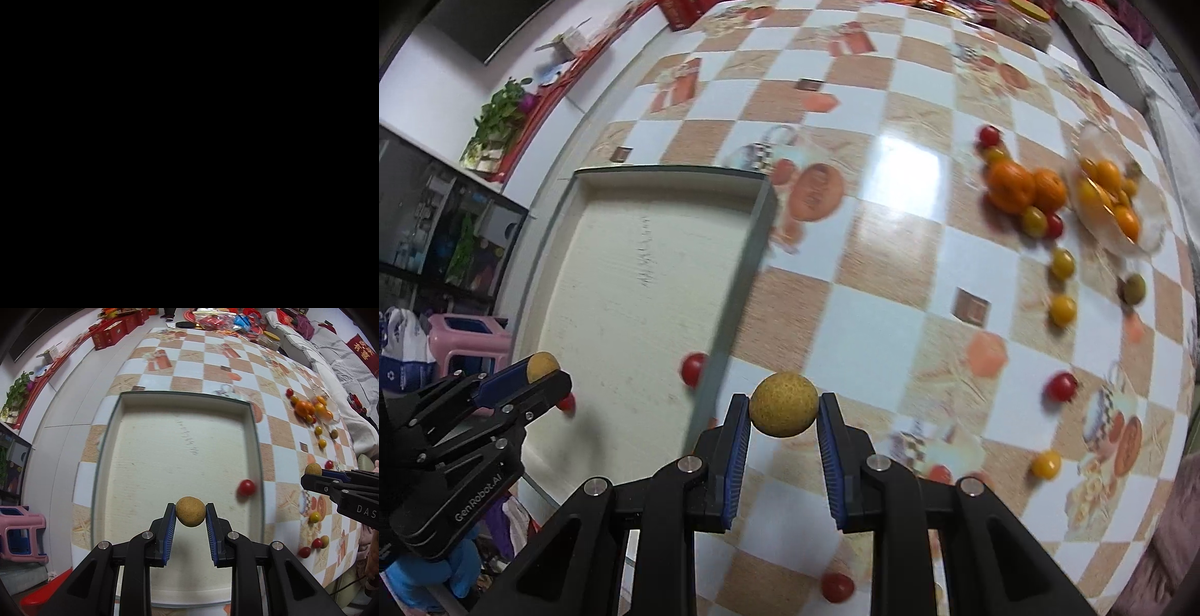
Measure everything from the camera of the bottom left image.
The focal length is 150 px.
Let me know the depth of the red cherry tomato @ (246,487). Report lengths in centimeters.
17.8 centimeters.

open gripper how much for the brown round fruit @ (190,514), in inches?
0.9 inches.

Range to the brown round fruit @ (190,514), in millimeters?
104 millimeters.

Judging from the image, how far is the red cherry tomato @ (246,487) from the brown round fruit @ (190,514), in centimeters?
10.3 centimeters.

